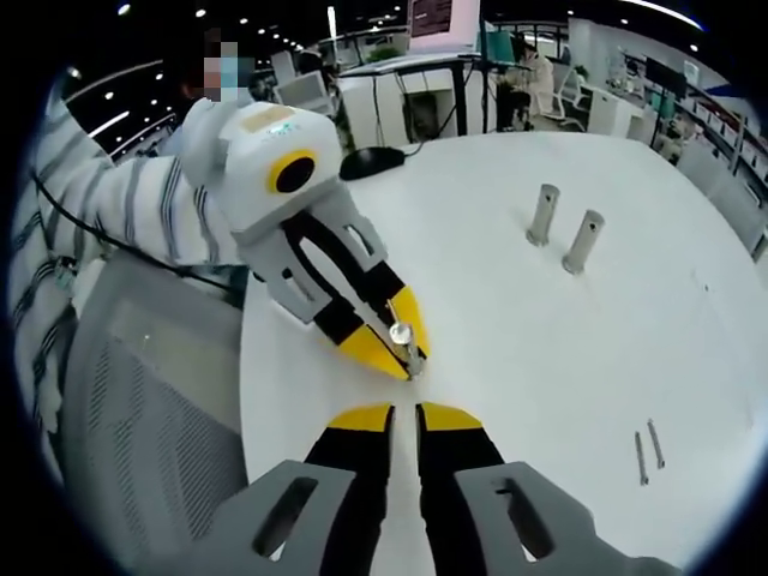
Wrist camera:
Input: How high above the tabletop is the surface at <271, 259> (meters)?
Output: 0.095 meters
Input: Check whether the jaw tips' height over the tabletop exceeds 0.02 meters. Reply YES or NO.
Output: YES
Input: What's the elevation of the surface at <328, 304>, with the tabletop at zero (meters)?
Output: 0.069 meters
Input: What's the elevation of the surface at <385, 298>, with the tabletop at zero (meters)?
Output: 0.055 meters
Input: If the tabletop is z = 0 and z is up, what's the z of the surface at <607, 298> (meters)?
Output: 0.000 meters
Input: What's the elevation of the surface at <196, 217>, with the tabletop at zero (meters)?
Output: 0.123 meters
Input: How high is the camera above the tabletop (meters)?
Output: 0.181 meters
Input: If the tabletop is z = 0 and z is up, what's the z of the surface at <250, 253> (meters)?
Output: 0.103 meters
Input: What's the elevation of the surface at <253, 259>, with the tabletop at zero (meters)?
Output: 0.100 meters
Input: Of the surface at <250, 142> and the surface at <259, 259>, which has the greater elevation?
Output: The surface at <250, 142>
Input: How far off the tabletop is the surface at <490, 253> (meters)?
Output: 0.000 meters
